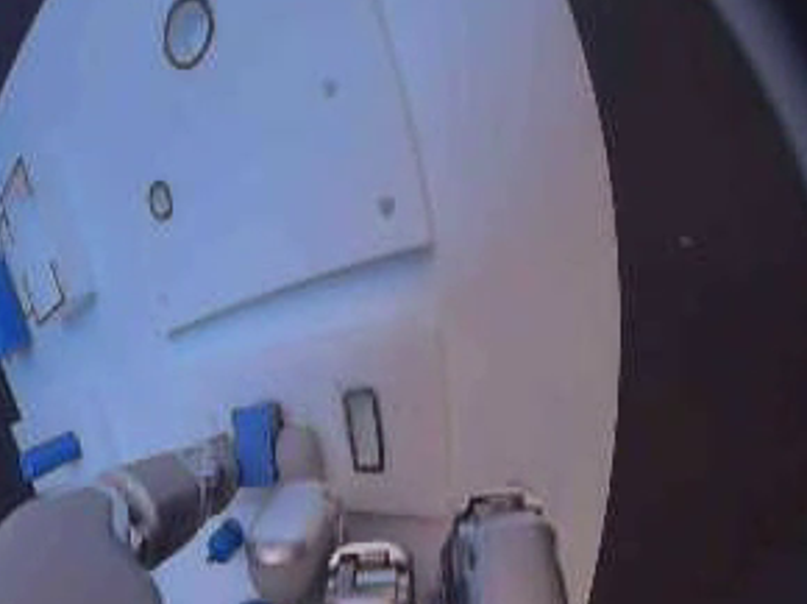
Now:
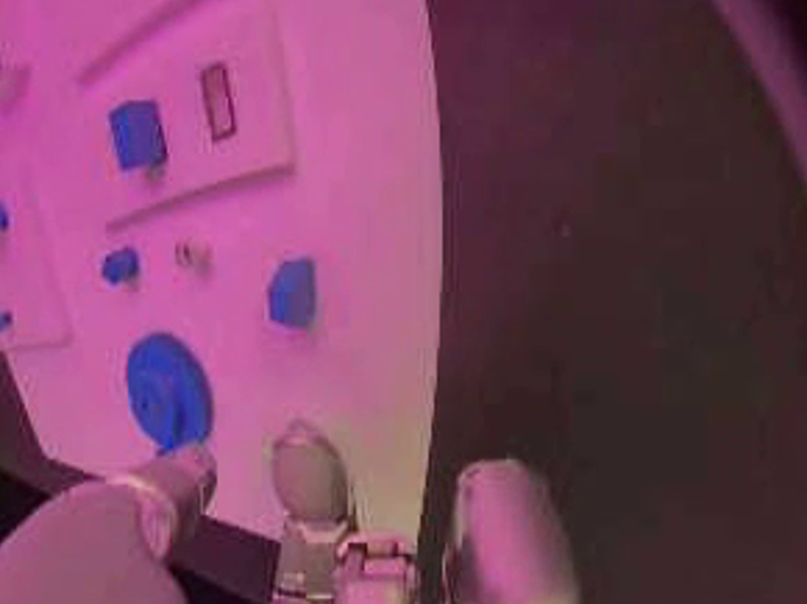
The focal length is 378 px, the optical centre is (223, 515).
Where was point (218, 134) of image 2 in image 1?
[361, 466]
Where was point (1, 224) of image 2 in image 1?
[73, 456]
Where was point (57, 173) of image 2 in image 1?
[142, 425]
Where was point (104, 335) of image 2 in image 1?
[199, 586]
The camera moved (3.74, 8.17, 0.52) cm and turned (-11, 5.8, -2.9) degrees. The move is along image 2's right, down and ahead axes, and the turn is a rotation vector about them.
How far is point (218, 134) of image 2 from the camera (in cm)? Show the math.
Same point in image 1: (361, 466)
Lens distortion: too large to triangulate
Depth ≈ 11.7 cm
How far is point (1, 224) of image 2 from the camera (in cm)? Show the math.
Same point in image 1: (73, 456)
Lens distortion: too large to triangulate
Depth ≈ 19.9 cm
